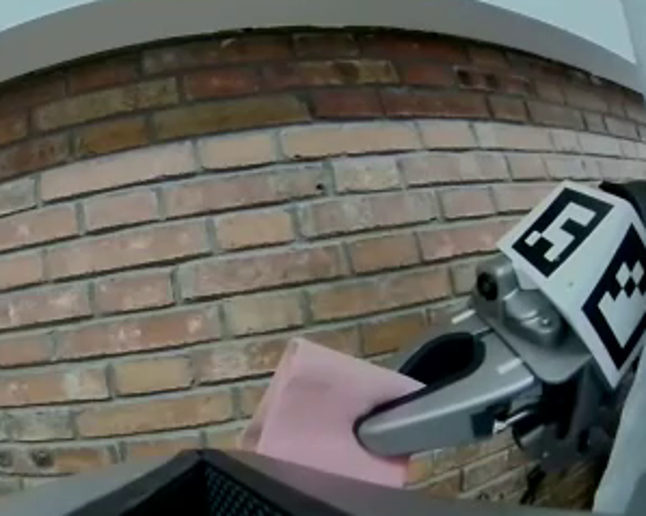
> Measure how far the cloth at (325, 409) and the point at (316, 290) are from each other. No need to be exact. Don't use digits.
eleven inches
> Depth-wise, the cloth at (325, 409) or the point at (413, 143): which comes first?
the cloth at (325, 409)
> Which is the more distant of the point at (70, 508) and the point at (221, 115)?
the point at (221, 115)
> how far behind the point at (450, 439), depth-wise, is the point at (316, 290)? No need to be exact. Don't use digits.
twelve inches
> Next: the point at (243, 145) or the point at (359, 512), which is closer to the camera?
the point at (359, 512)
> How far from the point at (413, 143) is the point at (243, 145)? No need to be exact. Don't use digits.
eleven inches
